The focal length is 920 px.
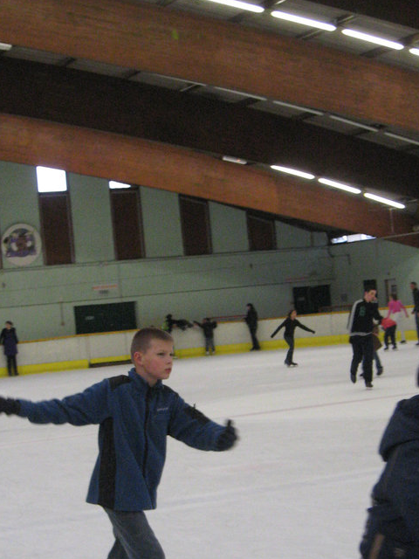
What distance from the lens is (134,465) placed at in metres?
3.25

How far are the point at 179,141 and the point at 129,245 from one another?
12447 mm

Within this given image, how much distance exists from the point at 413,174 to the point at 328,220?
4.54m

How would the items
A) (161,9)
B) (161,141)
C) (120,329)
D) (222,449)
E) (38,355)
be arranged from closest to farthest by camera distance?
(222,449) < (161,9) < (161,141) < (38,355) < (120,329)

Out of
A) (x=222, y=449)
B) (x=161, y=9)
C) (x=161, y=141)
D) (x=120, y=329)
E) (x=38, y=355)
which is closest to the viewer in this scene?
(x=222, y=449)

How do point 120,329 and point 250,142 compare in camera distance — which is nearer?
point 250,142

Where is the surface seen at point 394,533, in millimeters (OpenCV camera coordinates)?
(474, 646, 2317)

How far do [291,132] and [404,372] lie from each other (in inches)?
429

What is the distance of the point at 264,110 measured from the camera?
82.5 ft

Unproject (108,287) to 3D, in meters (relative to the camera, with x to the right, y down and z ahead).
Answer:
(-3.80, 0.32, 34.83)

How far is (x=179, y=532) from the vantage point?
5.31 metres

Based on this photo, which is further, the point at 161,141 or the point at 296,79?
the point at 161,141

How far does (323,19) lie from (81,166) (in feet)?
34.7

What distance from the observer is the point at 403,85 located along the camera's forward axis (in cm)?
1960

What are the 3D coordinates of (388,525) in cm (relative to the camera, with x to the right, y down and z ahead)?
(46, 63, 233)

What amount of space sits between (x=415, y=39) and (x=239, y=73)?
3.57 meters

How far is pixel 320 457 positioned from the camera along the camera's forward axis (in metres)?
7.68

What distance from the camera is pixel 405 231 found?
34835 millimetres

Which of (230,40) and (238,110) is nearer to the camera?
(230,40)

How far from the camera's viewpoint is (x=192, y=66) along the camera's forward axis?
17479 mm

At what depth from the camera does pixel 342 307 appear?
36845 mm

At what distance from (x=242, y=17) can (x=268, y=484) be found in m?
13.2

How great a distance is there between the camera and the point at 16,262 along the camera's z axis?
33.9 meters
